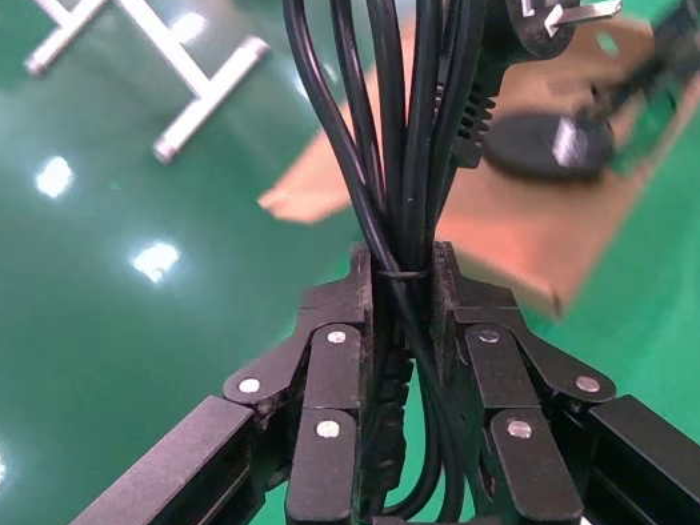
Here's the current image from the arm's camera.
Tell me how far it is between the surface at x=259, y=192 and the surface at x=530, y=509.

They're about 534 mm apart.

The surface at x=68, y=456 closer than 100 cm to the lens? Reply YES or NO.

YES.

